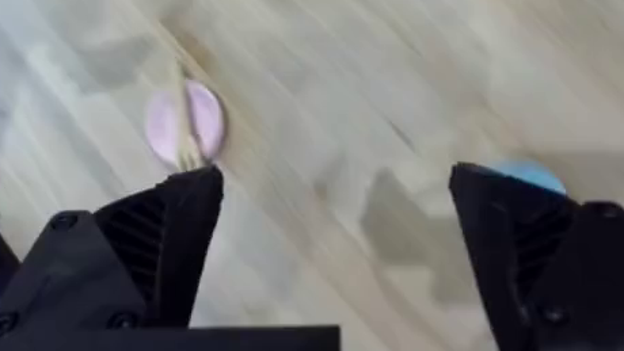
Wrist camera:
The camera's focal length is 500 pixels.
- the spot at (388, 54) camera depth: 412 mm.
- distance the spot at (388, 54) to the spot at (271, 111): 116 mm.
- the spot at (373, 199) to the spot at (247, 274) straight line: 136 mm.
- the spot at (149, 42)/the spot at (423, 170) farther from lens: The spot at (149, 42).
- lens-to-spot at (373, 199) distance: 419 mm.
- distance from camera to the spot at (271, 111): 447 mm.
